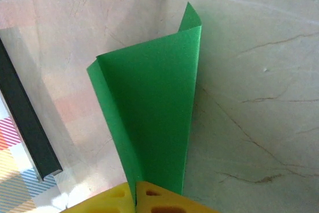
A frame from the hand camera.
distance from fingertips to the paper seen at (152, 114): 3.4 cm.
